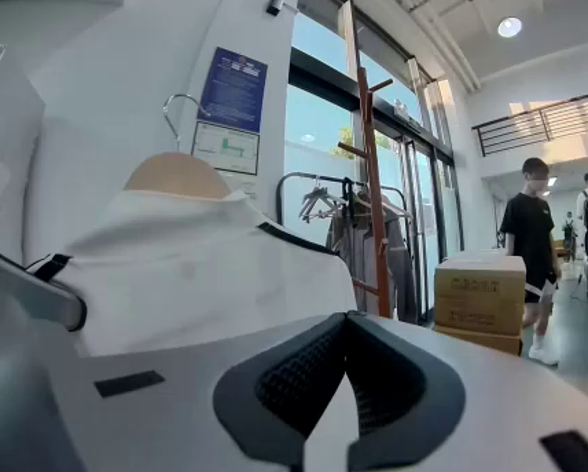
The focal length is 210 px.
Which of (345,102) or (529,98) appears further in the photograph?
(529,98)

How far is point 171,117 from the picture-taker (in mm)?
776

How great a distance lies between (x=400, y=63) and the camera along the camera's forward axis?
2.539 m

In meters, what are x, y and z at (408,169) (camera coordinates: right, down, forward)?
(1.345, -0.780, 2.116)

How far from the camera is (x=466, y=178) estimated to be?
282.8cm

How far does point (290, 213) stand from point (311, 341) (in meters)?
1.224

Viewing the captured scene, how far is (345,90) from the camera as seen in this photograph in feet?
5.166

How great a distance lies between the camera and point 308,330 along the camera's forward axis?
101 mm

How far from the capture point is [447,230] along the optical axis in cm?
265.8

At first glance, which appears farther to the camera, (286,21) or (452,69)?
(452,69)

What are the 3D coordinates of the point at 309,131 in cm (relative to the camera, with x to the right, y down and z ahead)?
(9.8, -83.2, 153.6)

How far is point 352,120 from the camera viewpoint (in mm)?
1784

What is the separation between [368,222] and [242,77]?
1.069m

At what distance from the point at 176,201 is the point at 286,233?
5.14 inches

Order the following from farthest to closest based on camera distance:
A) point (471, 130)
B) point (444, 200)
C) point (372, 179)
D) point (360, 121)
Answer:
point (471, 130) > point (444, 200) > point (360, 121) > point (372, 179)

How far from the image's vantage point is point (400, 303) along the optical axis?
110.1cm

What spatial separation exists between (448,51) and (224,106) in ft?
15.080
